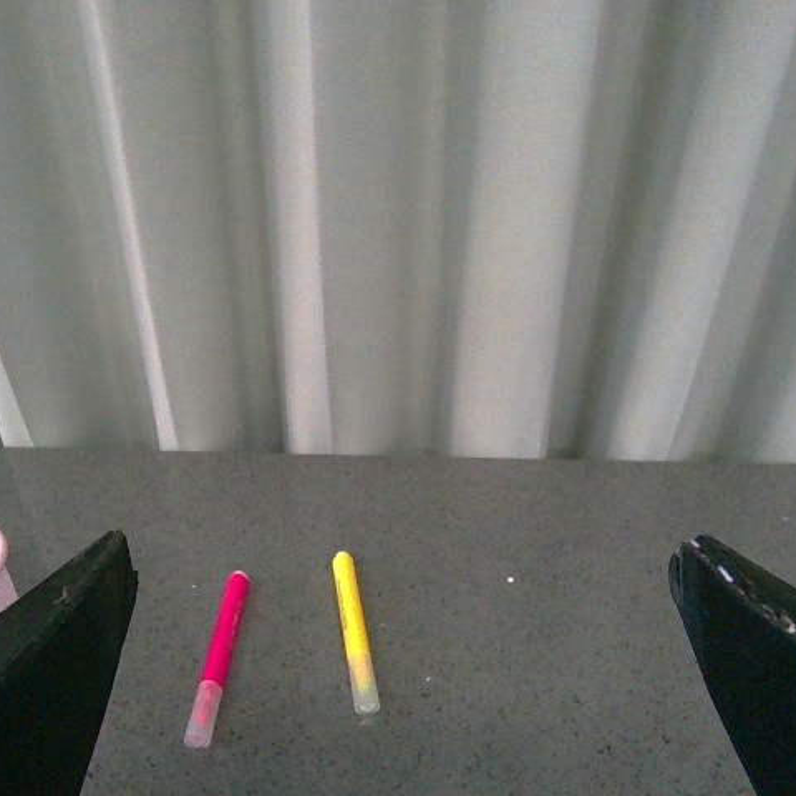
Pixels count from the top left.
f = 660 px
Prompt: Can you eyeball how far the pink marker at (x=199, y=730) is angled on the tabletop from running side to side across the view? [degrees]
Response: 90°.

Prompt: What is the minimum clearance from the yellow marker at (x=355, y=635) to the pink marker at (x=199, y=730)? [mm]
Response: 61 mm.

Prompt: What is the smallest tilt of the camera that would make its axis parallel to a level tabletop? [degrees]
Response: 28°.

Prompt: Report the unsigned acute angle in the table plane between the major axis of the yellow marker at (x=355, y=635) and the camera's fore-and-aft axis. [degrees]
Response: 12°.

